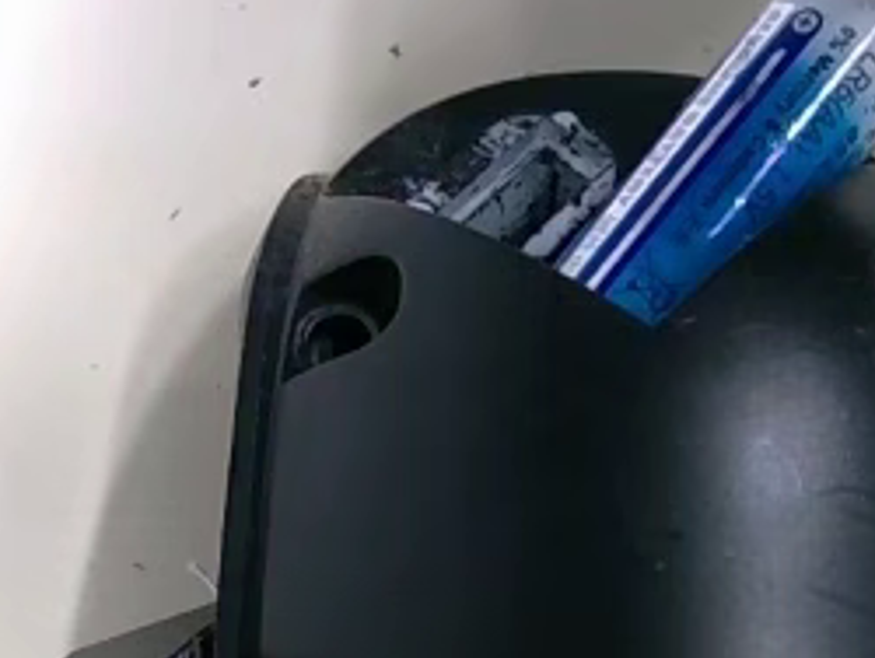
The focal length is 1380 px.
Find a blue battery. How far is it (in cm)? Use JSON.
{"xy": [831, 64], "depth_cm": 9.6}
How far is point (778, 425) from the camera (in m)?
0.092
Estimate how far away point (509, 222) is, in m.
0.103
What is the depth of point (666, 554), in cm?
8.7
